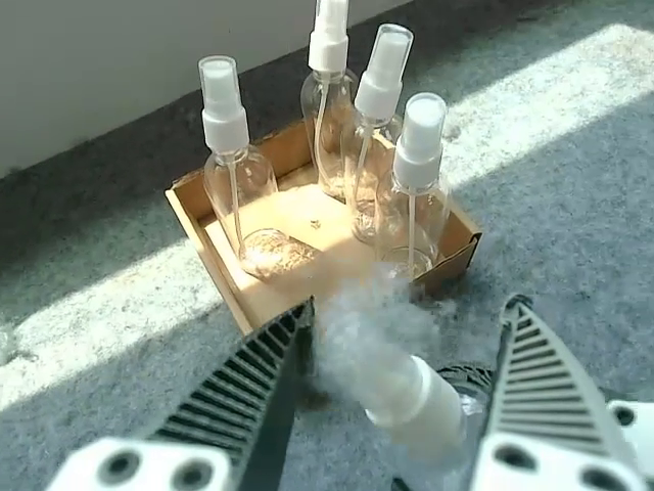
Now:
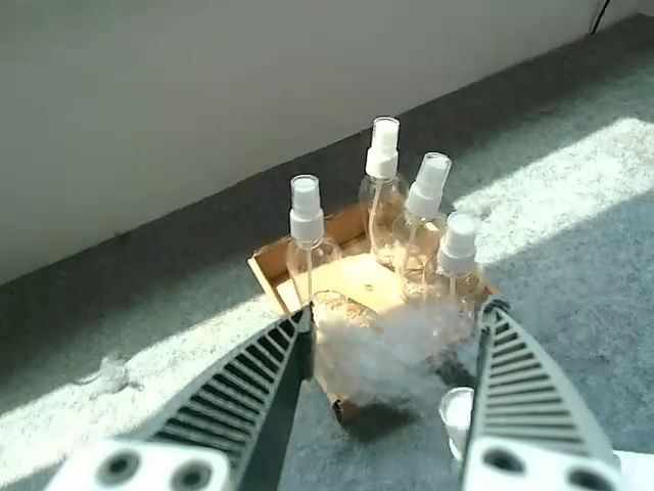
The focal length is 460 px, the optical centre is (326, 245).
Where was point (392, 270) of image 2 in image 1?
[343, 202]
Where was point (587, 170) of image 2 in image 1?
[569, 83]
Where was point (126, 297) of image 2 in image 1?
[20, 246]
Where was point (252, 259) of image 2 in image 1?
[171, 191]
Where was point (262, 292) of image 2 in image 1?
[185, 233]
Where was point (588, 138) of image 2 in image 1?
[571, 47]
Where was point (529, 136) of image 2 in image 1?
[503, 46]
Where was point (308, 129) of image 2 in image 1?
[242, 39]
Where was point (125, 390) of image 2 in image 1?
[14, 361]
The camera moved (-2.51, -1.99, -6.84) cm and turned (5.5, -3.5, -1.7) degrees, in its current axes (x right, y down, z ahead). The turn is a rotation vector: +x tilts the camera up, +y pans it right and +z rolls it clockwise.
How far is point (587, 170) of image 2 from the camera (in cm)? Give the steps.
In image 1: (569, 83)
Lens distortion: small
Corrected for the turn = (569, 83) rotated by (-5.5, 3.5, 1.7) degrees = (603, 134)
Parallax in y = 134 − 170 = -36 px
Pixels from centre = 134 − 245 = -111 px
Depth = (focal length × move down − pixels from centre × move ahead) ÷ parallax = (460 × (-1.99) − (-111) × (-6.84)) ÷ (-36) = (-915.4 − 759.24) ÷ (-36) = -1674.64 ÷ (-36) = 46.5 cm
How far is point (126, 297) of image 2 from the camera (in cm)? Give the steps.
In image 1: (20, 246)
Lens distortion: small
Corrected for the turn = (20, 246) rotated by (-5.5, 3.5, 1.7) degrees = (57, 281)
Parallax in x = 57 − 126 = -69 px
Pixels from centre = 57 − 326 = -269 px
Depth = (focal length × move right − pixels from centre × move ahead) ÷ parallax = (460 × (-2.51) − (-269) × (-6.84)) ÷ (-69) = (-1154.6 − 1839.96) ÷ (-69) = -2994.56 ÷ (-69) = 43.4 cm
